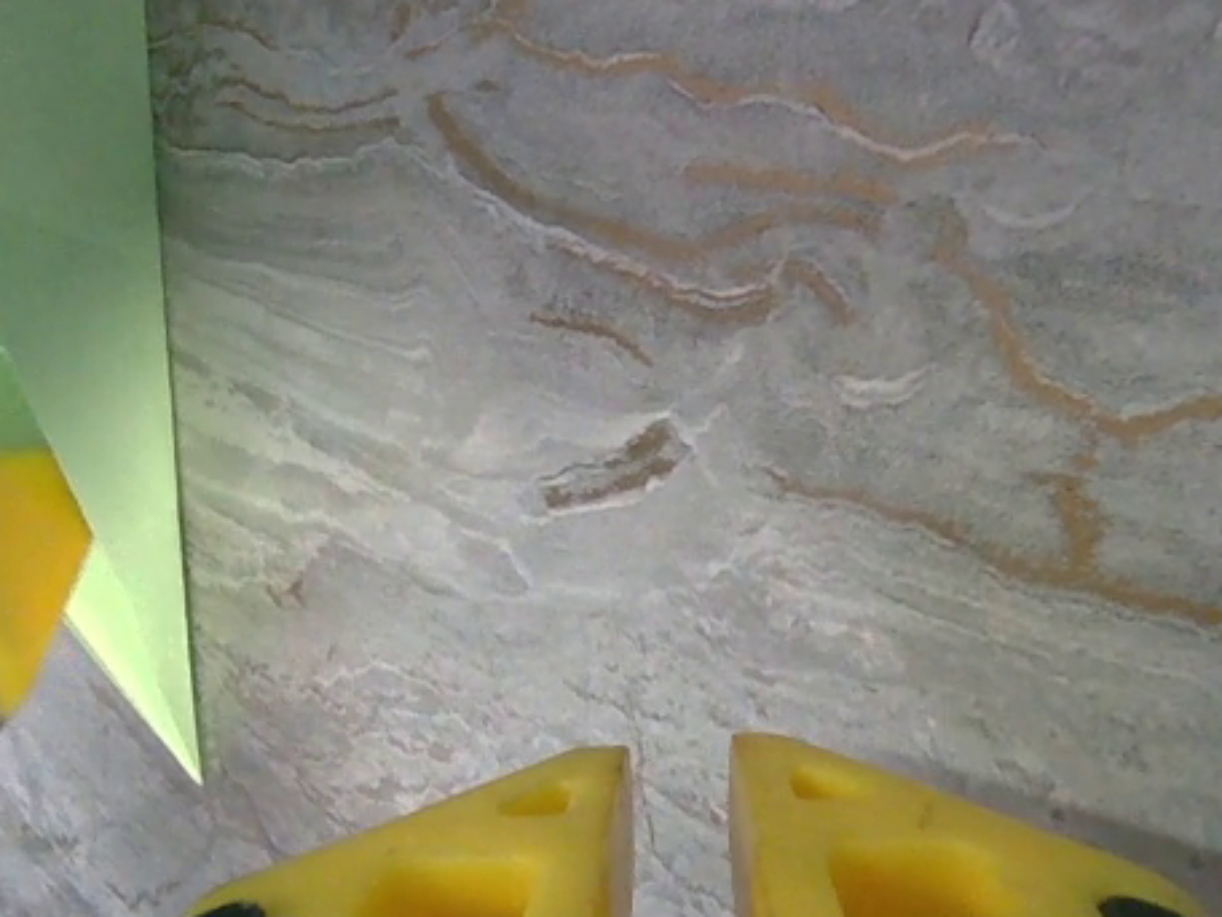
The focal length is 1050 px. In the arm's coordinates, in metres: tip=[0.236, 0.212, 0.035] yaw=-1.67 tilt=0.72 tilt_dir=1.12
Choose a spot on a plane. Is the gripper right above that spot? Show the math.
Plane: pixel (38, 154)
Going straight down, the gripper lands at: (814, 696)
Offset right in the image: about -0.119 m
Offset up in the image: about 0.059 m
Image right, in the arm's axes = (cos(yaw), sin(yaw)) = (cos(-1.67), sin(-1.67)) = (-0.099, -0.995)
Image up, in the arm's axes = (-sin(yaw), cos(yaw)) = (0.995, -0.099)
Move = offset right * image right + offset up * image up = -0.119 * (-0.099, -0.995) + 0.059 * (0.995, -0.099) = (0.070, 0.113) m
Goal = tip + move = (0.236, 0.212) + (0.070, 0.113) = (0.306, 0.325) m
Distance to move = sqrt(0.070^2 + 0.113^2) = 0.133 m
Lined up (within 0.02 m)? 0.133 >= 0.02, so no
